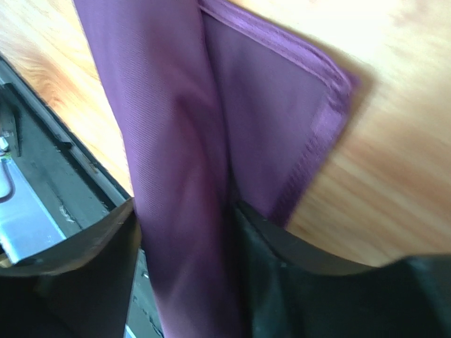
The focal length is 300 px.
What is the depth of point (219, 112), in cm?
13.5
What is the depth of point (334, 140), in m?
0.109
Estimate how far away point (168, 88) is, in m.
0.123
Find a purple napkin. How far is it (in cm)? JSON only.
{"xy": [228, 94], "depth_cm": 13.5}
